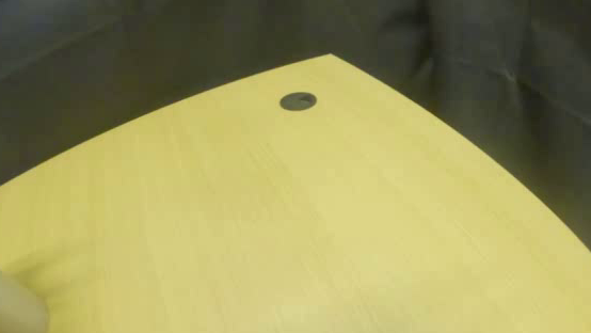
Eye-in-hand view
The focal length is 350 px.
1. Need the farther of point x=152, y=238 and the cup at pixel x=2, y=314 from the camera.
point x=152, y=238
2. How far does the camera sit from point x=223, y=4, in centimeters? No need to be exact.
approx. 54cm
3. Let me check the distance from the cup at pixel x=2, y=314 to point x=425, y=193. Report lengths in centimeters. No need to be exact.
approx. 44cm
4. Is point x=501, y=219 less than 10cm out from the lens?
nope
